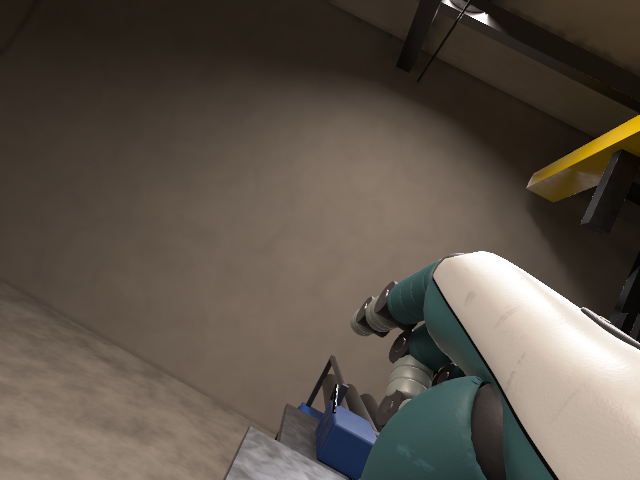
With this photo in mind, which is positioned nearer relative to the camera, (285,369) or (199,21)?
(285,369)

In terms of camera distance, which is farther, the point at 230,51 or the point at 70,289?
the point at 230,51

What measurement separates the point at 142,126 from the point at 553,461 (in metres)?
4.966

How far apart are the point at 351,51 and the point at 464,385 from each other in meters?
5.023

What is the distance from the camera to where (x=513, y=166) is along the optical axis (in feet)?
14.882

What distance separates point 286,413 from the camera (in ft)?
7.664

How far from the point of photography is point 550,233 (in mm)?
4450

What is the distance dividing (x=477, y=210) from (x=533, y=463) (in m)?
4.683

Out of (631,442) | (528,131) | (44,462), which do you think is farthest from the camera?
(528,131)

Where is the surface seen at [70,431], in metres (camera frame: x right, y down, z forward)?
(-1.403, 1.077, 2.441)

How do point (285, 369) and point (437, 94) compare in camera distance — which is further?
point (437, 94)

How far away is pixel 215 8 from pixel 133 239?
103.54 inches

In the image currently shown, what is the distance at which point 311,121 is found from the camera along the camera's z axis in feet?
14.934

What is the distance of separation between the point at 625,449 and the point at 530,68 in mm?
4831

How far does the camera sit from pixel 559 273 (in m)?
4.397

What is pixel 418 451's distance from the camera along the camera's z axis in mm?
93

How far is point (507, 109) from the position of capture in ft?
15.152

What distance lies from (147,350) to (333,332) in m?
1.813

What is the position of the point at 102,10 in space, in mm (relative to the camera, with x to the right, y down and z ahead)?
(-2337, -2466, 4664)

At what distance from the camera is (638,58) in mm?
3466

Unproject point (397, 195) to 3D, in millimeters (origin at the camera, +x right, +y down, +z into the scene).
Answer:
(798, -458, 4467)

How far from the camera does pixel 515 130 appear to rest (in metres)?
4.589

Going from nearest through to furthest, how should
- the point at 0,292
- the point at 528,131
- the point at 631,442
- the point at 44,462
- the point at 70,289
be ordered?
the point at 631,442, the point at 44,462, the point at 0,292, the point at 70,289, the point at 528,131
